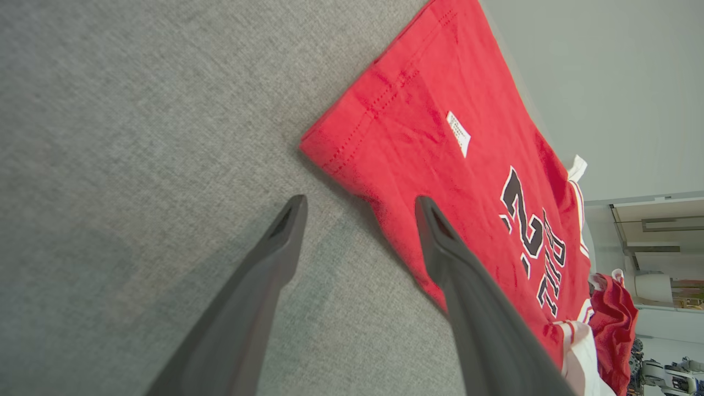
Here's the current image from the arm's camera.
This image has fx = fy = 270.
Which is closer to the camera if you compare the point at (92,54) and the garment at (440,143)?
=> point at (92,54)
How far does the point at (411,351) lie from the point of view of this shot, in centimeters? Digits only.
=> 15.5
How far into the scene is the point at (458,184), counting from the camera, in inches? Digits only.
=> 6.6
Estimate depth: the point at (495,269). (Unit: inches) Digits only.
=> 7.1
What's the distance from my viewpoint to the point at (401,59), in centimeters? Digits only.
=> 15.1
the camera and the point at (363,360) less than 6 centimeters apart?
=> No
